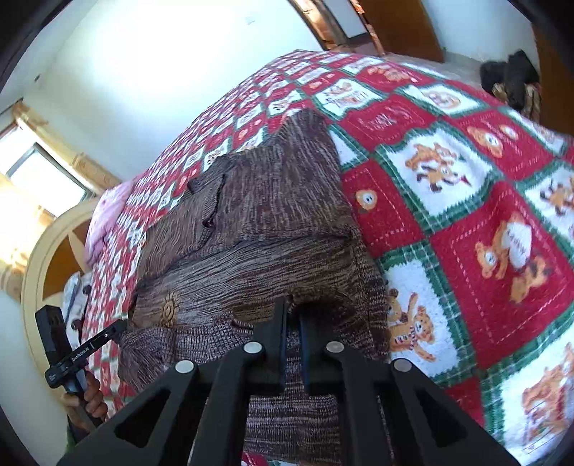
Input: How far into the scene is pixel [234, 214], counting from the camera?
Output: 10.0 inches
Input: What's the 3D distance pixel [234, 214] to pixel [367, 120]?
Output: 7.6 inches
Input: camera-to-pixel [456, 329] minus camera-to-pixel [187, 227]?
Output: -9.1 inches
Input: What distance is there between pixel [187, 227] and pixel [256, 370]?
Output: 12.2 inches
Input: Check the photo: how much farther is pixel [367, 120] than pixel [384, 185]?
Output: 2.0 inches
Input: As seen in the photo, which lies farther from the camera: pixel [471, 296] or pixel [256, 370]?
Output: pixel [471, 296]
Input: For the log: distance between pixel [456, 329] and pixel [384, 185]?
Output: 4.7 inches
